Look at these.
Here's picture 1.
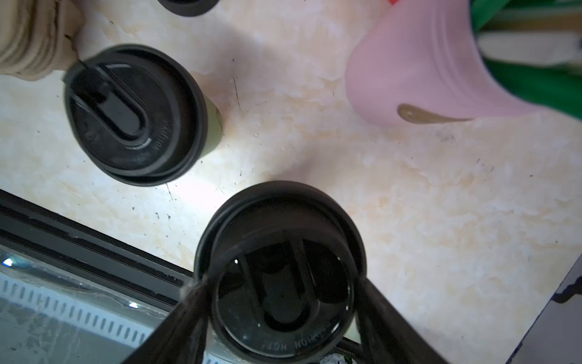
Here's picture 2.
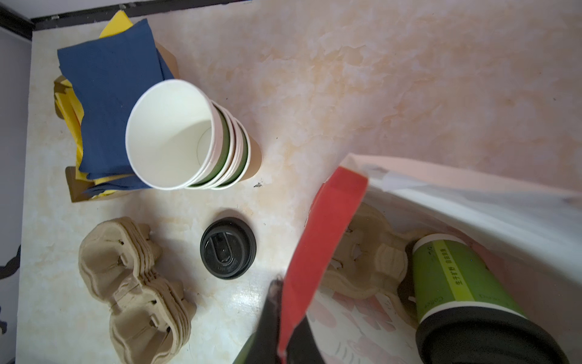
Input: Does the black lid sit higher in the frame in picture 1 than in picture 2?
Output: yes
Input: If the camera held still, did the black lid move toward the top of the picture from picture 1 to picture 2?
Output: no
